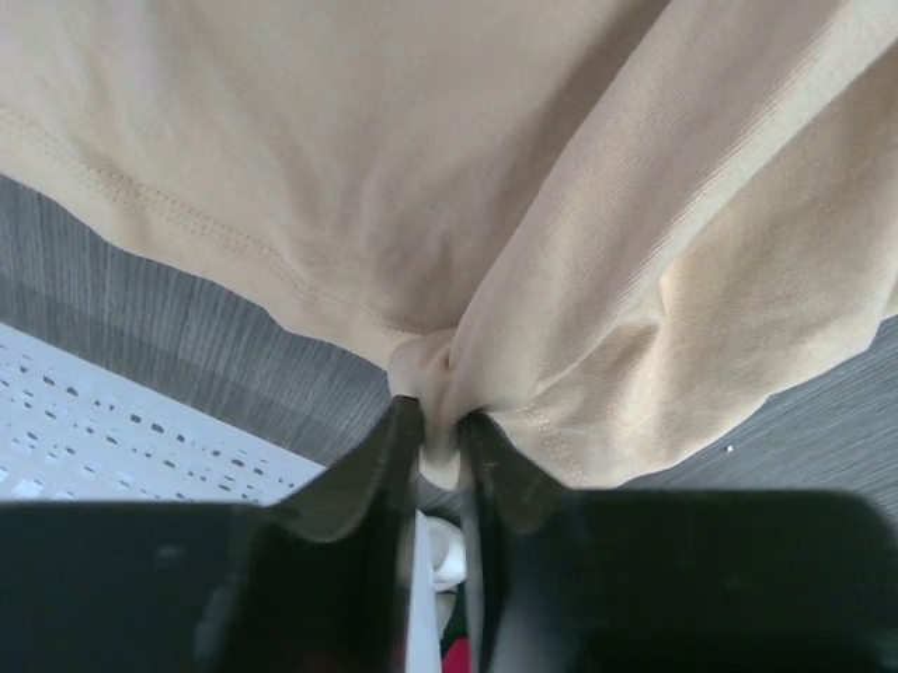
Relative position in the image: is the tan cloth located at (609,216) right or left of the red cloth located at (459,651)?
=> right
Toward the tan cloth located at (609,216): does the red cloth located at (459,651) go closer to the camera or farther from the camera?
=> closer
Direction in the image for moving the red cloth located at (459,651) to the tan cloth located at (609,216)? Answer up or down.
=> up
